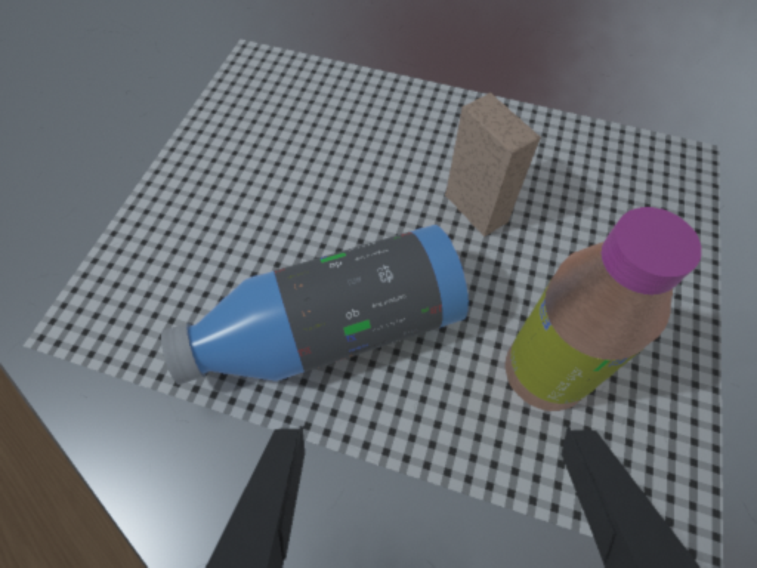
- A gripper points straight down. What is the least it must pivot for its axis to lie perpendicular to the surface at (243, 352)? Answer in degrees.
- 53 degrees
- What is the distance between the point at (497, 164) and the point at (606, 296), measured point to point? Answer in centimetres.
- 12.1 centimetres
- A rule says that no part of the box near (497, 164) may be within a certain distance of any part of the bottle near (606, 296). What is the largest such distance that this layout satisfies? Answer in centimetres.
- 7.3 centimetres
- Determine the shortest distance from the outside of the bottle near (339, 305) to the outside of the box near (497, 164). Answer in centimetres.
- 4.4 centimetres
